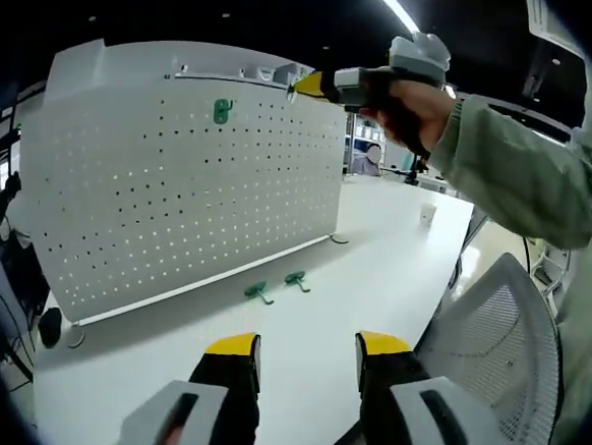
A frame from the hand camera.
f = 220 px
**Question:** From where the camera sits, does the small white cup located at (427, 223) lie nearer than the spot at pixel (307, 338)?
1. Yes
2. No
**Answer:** 2. No

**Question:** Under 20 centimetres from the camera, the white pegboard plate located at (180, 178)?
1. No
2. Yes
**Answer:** 1. No

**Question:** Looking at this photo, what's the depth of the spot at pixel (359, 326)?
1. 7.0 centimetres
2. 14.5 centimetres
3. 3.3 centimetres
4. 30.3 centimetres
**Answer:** 4. 30.3 centimetres

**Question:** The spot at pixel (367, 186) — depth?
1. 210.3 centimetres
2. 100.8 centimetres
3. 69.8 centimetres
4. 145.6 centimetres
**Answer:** 4. 145.6 centimetres

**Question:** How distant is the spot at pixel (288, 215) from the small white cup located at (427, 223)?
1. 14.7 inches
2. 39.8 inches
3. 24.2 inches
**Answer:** 3. 24.2 inches

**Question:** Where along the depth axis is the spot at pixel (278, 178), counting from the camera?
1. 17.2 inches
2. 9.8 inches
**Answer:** 1. 17.2 inches

